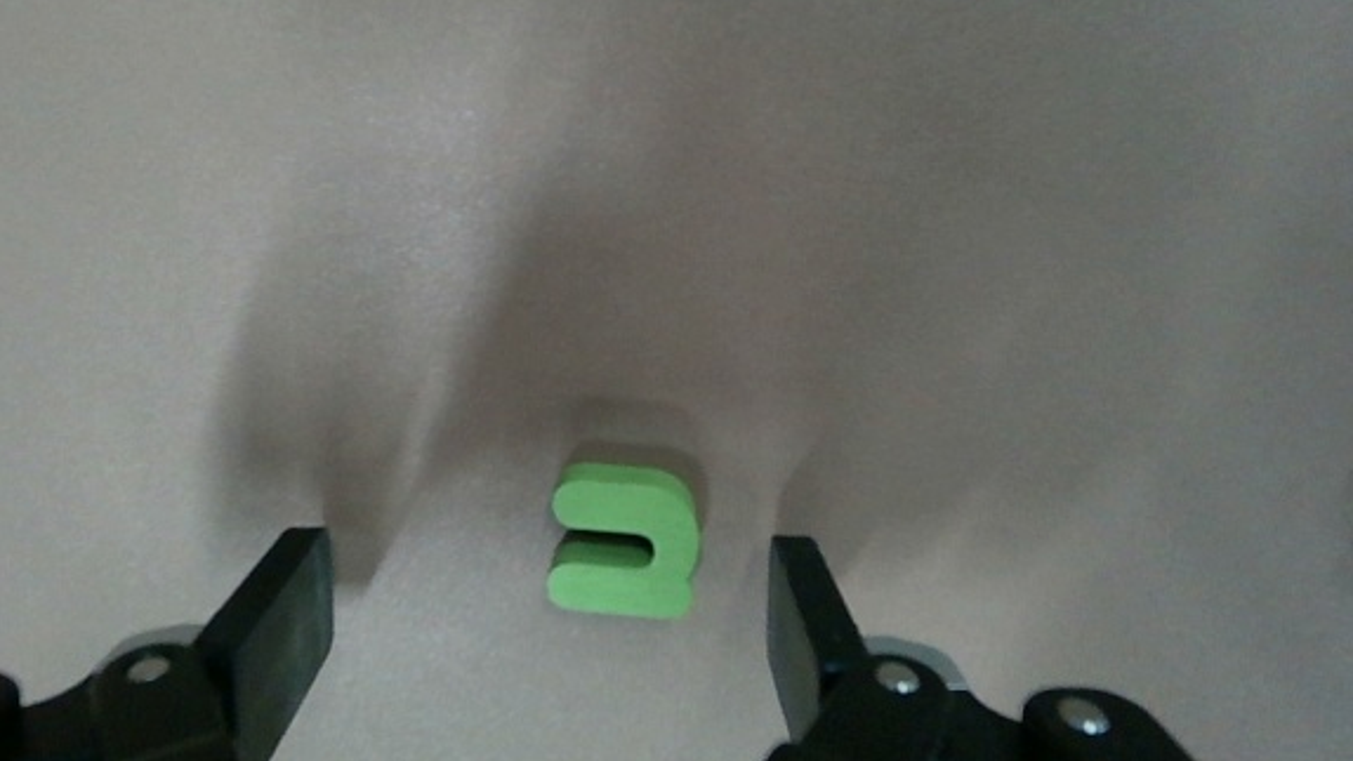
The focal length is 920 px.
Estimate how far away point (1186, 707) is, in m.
0.16
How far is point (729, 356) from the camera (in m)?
0.15
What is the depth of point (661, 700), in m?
0.16
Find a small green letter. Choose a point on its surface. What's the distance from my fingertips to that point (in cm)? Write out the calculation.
Where the fingertips would meet: pixel (548, 593), depth ≈ 16.4 cm
Small green letter: pixel (628, 557), depth ≈ 15.0 cm
Ahead = object depth - fingertip depth = 15.0 - 16.4 = -1.4 cm
Right of the fingertips ≈ 1.4 cm
Down from the fingertips ≈ -1.1 cm
Distance = √(ahead² + right² + down²) = √((-1.4)² + 1.4² + (-1.1)²) = 2.3 cm
